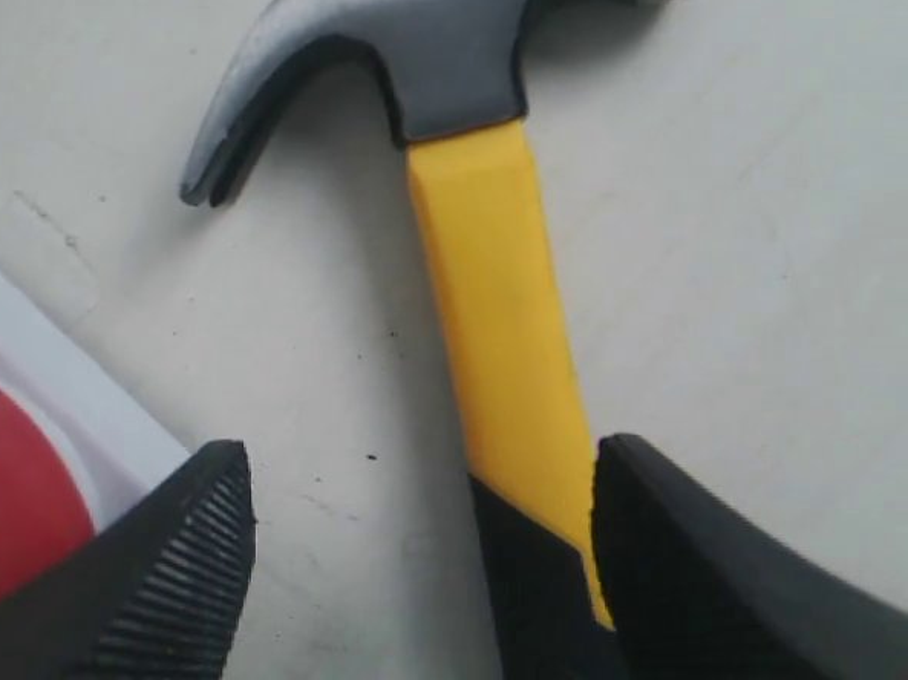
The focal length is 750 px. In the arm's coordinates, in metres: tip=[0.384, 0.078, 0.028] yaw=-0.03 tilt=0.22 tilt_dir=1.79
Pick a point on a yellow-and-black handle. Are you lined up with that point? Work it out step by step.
Yellow-and-black handle: at (481, 299)
Going straight down, the gripper lands at: (430, 406)
Error right in the image ≈ 0.009 m
Error up in the image ≈ 0.028 m
Image right, in the arm's axes = (cos(yaw), sin(yaw)) = (cos(-0.03), sin(-0.03)) = (1.000, -0.030)
Image up, in the arm's axes = (-sin(yaw), cos(yaw)) = (0.030, 1.000)
Move = error right × image right + error up × image up = 0.009 × (1.000, -0.030) + 0.028 × (0.030, 1.000) = (0.010, 0.028) m
New position = tip + move = (0.384, 0.078) + (0.010, 0.028) = (0.394, 0.106) m
Distance to move = √(0.010² + 0.028²) = 0.030 m
Lined up (within 0.02 m)? 0.030 ≥ 0.02, so no
